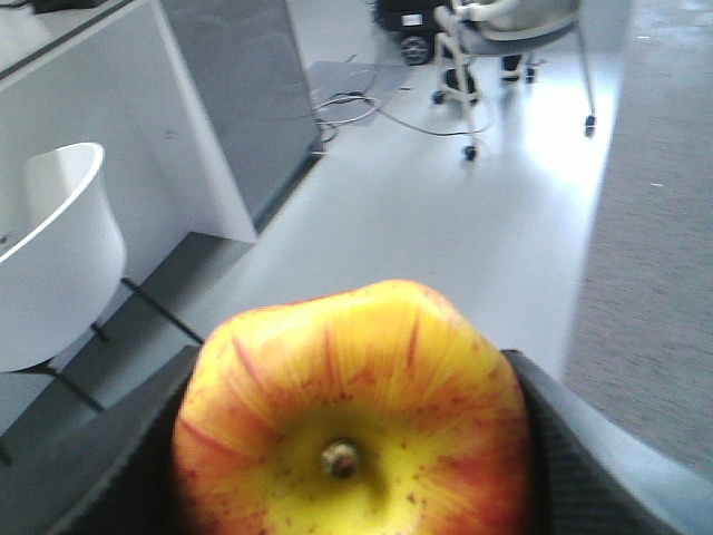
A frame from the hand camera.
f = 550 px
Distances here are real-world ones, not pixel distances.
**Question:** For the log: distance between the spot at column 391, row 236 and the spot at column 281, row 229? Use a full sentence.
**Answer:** The distance from the spot at column 391, row 236 to the spot at column 281, row 229 is 0.45 m.

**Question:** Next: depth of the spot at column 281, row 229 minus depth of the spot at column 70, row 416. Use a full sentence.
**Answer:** With the spot at column 70, row 416 set to zero depth, the spot at column 281, row 229 sits at 0.49 m.

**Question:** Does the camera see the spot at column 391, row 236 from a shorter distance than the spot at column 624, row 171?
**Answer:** no

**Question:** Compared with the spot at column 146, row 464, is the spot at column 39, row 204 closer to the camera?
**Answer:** no

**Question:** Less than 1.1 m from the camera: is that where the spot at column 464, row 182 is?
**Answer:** no

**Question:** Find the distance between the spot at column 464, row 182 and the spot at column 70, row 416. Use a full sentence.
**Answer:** distance from the spot at column 464, row 182 to the spot at column 70, row 416 is roughly 1.56 m

